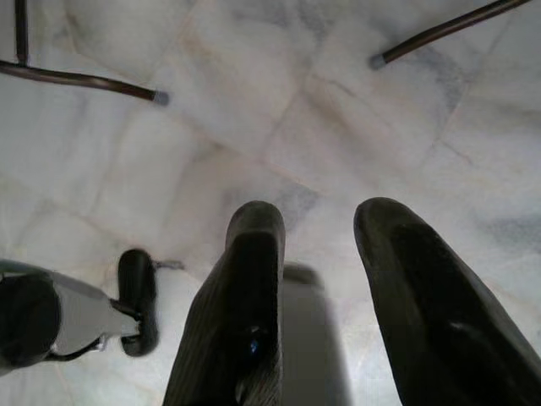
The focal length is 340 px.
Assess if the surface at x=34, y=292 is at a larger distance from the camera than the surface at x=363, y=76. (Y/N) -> N
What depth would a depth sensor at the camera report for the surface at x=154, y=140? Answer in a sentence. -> The surface at x=154, y=140 sits about 68.2 cm away.
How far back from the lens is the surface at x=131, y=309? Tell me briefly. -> 55.7 cm, roughly.
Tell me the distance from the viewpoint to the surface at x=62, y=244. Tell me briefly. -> Roughly 66.5 cm.
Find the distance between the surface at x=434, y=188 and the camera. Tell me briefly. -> Roughly 64.6 cm.
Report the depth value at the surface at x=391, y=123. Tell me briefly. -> Roughly 65.8 cm.
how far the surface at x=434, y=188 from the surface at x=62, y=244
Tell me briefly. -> Somewhere around 71.6 cm.
